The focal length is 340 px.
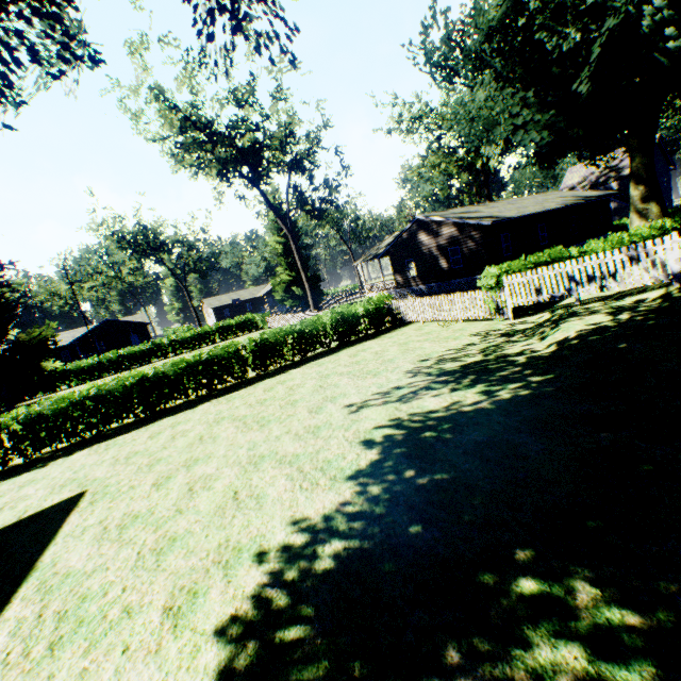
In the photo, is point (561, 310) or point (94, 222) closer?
point (561, 310)

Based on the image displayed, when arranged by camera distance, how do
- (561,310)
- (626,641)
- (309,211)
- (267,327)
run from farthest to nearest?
(267,327), (309,211), (561,310), (626,641)

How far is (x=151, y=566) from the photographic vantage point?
16.3ft

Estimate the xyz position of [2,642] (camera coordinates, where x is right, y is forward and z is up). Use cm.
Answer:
(-427, 431, -382)

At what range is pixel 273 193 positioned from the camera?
42.4m

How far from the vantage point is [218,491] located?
259 inches

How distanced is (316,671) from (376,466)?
3.17 m

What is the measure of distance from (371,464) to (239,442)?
4064mm

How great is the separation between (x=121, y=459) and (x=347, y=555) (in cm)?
836

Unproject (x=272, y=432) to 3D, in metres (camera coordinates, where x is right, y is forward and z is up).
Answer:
(-1.74, 8.75, -2.37)

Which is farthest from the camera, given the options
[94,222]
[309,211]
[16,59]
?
[94,222]

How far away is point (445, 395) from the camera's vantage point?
8266 millimetres

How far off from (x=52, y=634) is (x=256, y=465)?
3630 millimetres

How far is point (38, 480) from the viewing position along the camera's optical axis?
9.73m

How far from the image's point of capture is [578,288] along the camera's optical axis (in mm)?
11328

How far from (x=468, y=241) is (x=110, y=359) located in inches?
1362

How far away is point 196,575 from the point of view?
15.0ft

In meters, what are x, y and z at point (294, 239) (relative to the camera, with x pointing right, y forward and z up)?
(-4.14, 30.42, 8.98)

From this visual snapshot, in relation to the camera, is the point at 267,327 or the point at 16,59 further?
the point at 267,327

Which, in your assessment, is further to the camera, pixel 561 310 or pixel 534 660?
pixel 561 310

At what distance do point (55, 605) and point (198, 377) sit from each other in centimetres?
1003

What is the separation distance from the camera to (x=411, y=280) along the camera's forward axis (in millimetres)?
31047

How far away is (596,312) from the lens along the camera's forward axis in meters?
10.3
